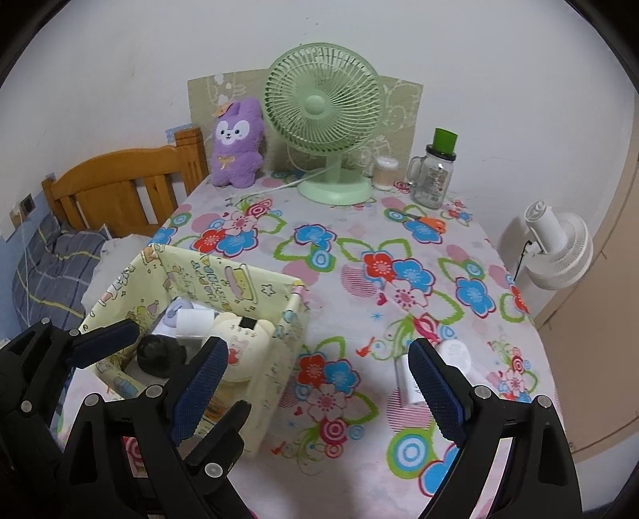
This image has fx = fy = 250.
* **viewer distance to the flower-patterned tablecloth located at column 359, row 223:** 45.2 centimeters.
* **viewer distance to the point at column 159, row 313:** 26.6 centimeters.
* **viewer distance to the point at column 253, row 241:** 40.2 centimeters.
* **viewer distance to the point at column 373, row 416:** 21.7 centimeters.
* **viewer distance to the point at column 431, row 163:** 45.4 centimeters.
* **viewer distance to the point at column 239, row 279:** 22.9 centimeters.
